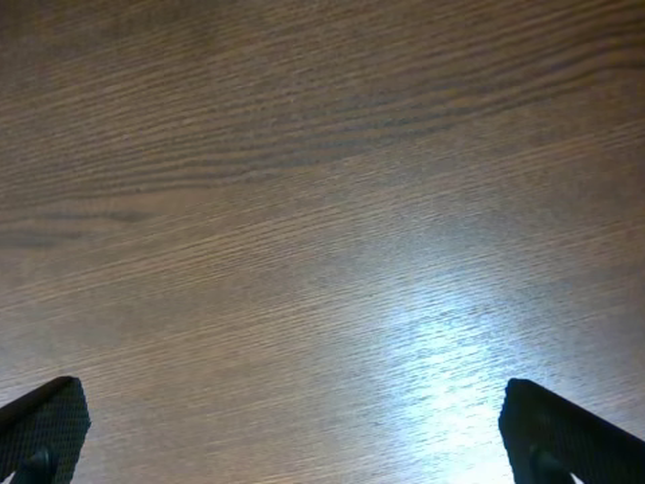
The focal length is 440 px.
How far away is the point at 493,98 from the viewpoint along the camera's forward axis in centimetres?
22.5

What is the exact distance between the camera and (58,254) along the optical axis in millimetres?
227

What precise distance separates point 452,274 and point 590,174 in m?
0.09

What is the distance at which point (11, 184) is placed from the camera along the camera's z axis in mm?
214

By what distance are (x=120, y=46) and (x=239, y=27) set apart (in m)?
0.06

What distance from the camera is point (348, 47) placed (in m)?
0.21

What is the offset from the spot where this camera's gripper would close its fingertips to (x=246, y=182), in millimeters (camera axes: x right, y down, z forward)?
(-32, -66, 131)

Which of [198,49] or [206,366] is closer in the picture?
[198,49]

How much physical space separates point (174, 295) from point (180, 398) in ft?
0.22

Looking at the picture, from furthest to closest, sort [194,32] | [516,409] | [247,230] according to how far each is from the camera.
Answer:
[247,230] → [194,32] → [516,409]

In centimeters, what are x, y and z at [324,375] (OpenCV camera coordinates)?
(0.1, 8.0, 26.1)

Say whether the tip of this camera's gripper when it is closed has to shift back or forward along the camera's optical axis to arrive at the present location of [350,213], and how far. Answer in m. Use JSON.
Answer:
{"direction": "forward", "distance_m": 0.141}

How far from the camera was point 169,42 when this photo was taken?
0.669ft

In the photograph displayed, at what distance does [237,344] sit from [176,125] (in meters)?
0.13

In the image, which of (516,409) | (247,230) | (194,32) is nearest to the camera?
(516,409)

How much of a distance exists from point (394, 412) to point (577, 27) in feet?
0.76

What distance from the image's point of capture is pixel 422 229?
24.1 centimetres

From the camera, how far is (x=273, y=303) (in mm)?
246

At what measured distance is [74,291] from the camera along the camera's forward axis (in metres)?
0.23

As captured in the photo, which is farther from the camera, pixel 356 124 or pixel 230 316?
pixel 230 316

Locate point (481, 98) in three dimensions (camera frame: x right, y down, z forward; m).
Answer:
(0.079, -0.072, 0.225)

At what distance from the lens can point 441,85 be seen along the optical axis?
8.71 inches

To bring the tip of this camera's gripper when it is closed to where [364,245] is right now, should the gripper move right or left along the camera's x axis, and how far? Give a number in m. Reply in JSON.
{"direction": "right", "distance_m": 0.030}

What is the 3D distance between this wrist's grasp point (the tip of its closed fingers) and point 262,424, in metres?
0.19

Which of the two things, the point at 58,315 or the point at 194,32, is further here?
the point at 58,315

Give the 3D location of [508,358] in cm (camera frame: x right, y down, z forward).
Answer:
(11.1, 7.0, 26.9)

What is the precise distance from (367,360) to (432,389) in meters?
0.04
